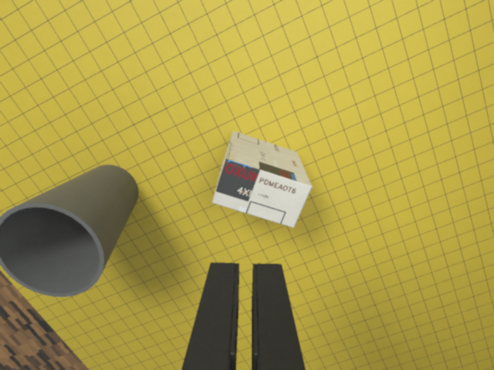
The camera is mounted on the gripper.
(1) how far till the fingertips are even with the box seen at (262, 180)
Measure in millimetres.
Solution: ~120mm
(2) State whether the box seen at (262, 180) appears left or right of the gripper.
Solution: right
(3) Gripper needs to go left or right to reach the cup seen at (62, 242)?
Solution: left
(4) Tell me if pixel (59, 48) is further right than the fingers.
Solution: no
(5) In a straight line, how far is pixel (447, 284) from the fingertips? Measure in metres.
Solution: ~0.339m
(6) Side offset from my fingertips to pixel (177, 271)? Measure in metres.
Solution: left: 0.076m
